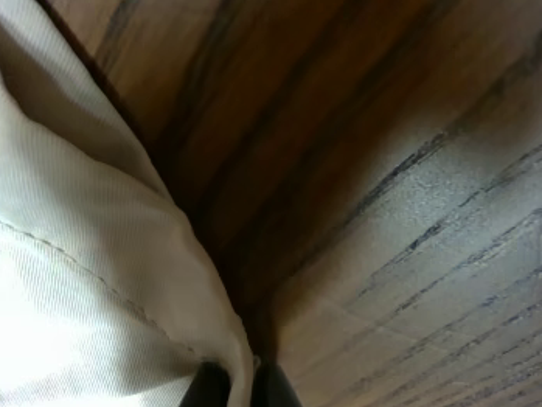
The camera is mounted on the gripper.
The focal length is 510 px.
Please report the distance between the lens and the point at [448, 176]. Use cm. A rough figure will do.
The point at [448, 176] sits about 7 cm away.
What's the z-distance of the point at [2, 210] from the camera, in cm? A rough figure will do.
About 8 cm from the camera.
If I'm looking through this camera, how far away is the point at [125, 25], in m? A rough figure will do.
That's 0.06 m.
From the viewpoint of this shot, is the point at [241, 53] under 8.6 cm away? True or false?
true
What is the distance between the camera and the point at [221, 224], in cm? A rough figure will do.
It's about 8 cm away.
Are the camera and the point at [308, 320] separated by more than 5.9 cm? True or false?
true
